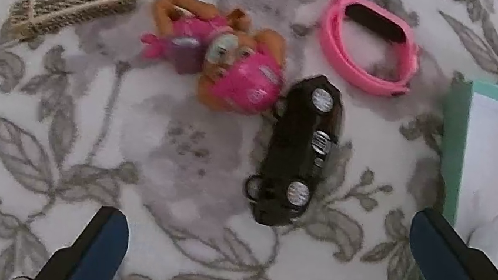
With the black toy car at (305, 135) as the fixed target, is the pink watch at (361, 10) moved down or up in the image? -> down
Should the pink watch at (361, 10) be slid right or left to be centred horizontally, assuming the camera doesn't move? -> left
